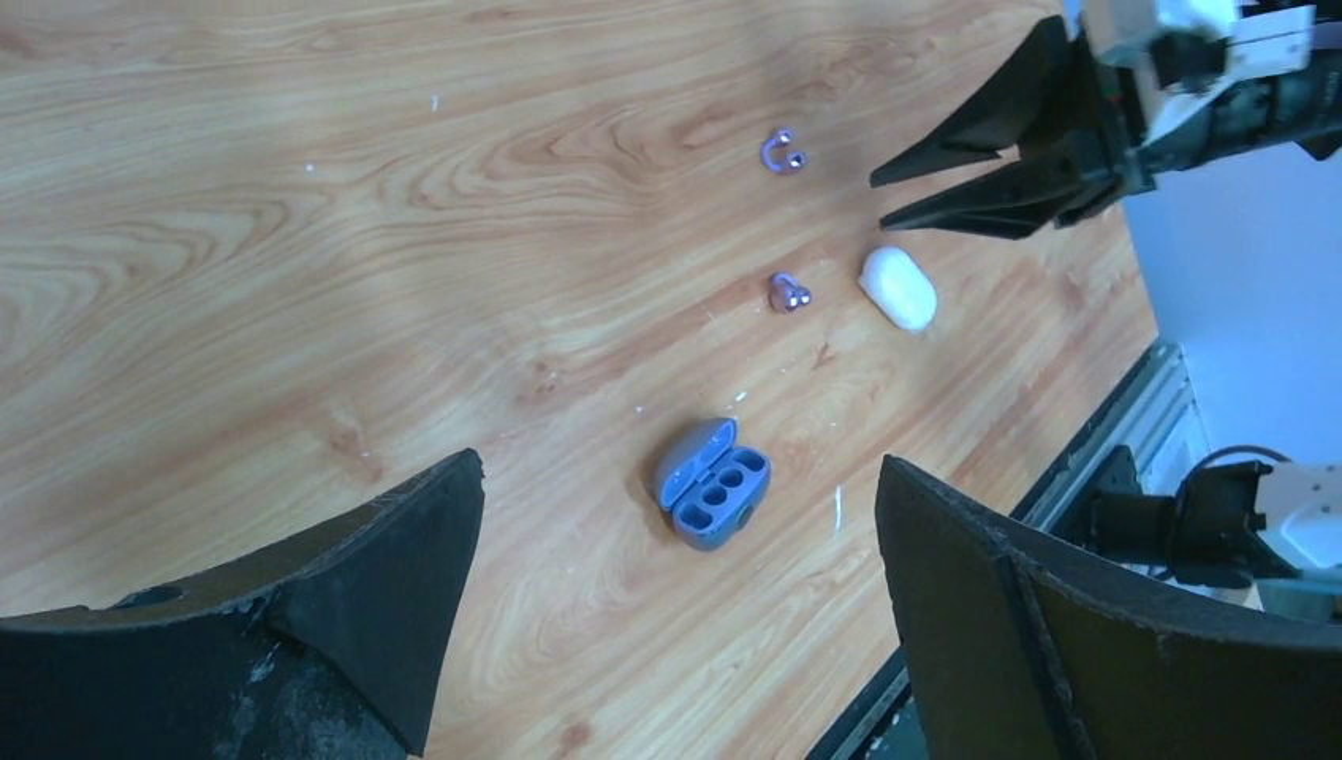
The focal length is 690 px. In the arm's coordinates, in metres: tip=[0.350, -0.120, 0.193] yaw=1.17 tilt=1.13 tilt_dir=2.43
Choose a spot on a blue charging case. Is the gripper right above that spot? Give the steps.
Blue charging case: at (714, 474)
Spot straight below the gripper: (450, 474)
Gap right in the picture ≈ 0.132 m
Gap up in the picture ≈ 0.003 m
Picture right, in the arm's axes = (cos(yaw), sin(yaw)) = (cos(1.17), sin(1.17)) = (0.390, 0.921)
Picture up, in the arm's axes = (-sin(yaw), cos(yaw)) = (-0.921, 0.390)
Move = gap right × picture right + gap up × picture up = 0.132 × (0.390, 0.921) + 0.003 × (-0.921, 0.390) = (0.049, 0.123) m
New position = tip + move = (0.350, -0.120) + (0.049, 0.123) = (0.399, 0.003) m
Distance to move = √(0.049² + 0.123²) = 0.132 m
Lined up (within 0.02 m)? 0.132 ≥ 0.02, so no
